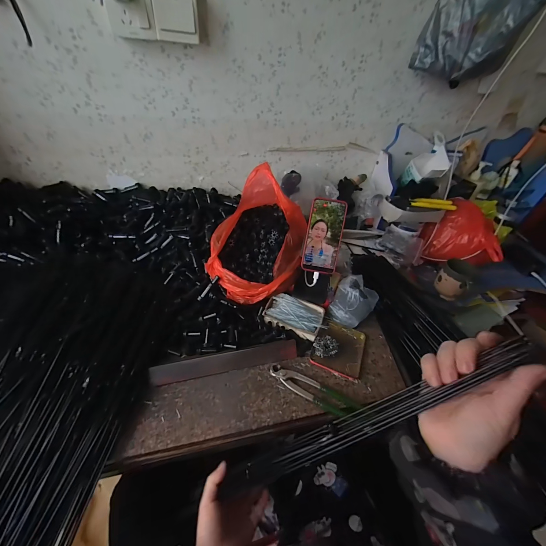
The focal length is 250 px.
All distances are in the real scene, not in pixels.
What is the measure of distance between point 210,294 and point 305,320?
219mm

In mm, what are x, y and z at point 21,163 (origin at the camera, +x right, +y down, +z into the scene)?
(-657, -286, 663)

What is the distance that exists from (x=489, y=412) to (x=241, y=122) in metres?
0.78

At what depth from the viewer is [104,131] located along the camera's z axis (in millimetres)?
661

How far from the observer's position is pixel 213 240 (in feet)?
2.01

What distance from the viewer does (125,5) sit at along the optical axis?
49.5cm

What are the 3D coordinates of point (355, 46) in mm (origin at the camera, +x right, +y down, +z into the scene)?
(211, -578, 648)

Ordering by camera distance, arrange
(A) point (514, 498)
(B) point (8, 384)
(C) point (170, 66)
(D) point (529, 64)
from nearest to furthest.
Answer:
1. (A) point (514, 498)
2. (B) point (8, 384)
3. (C) point (170, 66)
4. (D) point (529, 64)

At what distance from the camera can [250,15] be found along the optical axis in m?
0.57

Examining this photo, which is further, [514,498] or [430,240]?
[430,240]

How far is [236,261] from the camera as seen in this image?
610 millimetres

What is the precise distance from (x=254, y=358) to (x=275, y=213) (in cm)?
36.1

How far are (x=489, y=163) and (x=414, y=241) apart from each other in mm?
421

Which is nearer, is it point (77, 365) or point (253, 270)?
point (77, 365)

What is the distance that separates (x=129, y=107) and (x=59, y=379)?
627 millimetres

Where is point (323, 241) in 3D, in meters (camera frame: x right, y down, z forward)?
(0.113, -0.071, 0.573)

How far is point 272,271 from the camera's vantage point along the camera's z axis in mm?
572

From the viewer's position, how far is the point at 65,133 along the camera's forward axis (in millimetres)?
637

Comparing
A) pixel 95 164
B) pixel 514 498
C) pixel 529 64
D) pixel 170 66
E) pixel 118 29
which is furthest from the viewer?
pixel 529 64

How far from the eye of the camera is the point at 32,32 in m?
0.51

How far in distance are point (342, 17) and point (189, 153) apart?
1.644 feet

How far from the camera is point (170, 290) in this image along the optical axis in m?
0.57

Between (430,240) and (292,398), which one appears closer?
(292,398)
